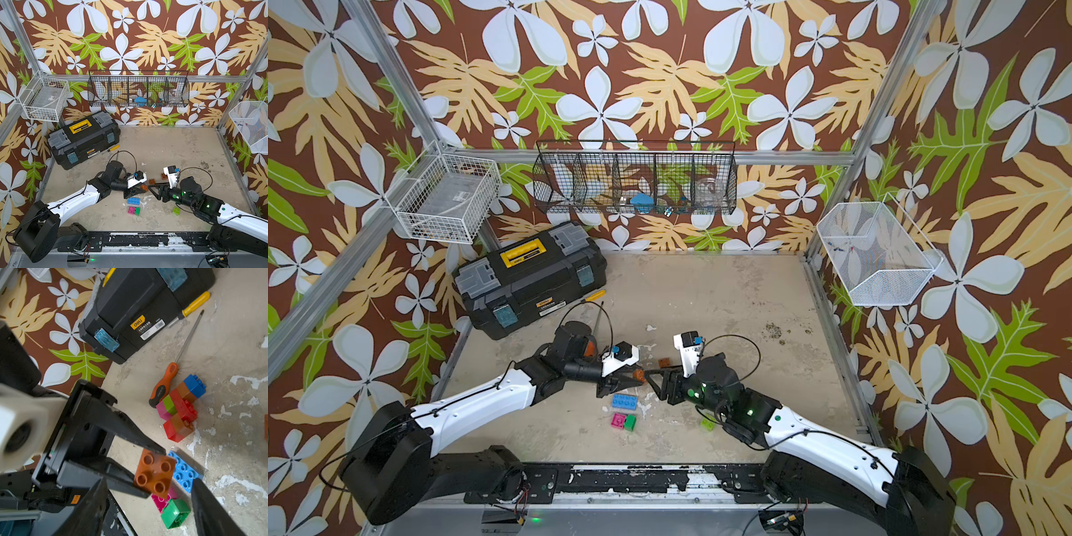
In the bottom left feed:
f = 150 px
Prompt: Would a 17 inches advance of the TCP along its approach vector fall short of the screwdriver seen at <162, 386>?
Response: nope

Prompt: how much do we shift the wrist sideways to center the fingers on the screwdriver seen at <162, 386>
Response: Approximately 3.1 centimeters right.

